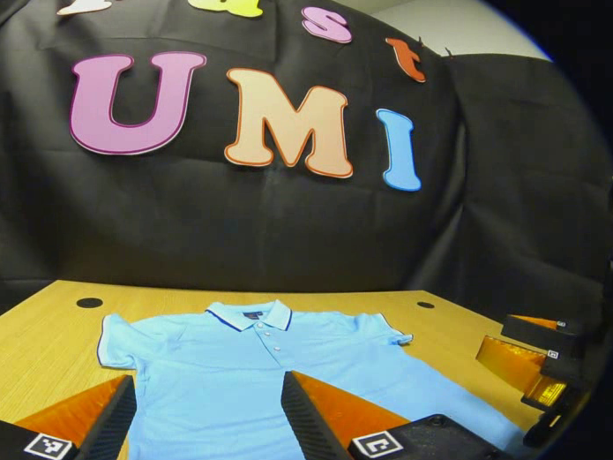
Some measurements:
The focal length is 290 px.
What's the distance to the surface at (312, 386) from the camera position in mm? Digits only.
123
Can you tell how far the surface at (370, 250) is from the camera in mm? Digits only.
756
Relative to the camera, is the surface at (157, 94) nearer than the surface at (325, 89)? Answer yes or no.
yes
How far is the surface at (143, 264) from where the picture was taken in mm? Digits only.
525
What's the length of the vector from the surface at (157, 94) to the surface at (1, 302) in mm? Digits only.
687
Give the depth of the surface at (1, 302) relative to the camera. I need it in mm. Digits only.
344
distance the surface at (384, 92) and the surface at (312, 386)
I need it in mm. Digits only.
886
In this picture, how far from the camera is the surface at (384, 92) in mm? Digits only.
756
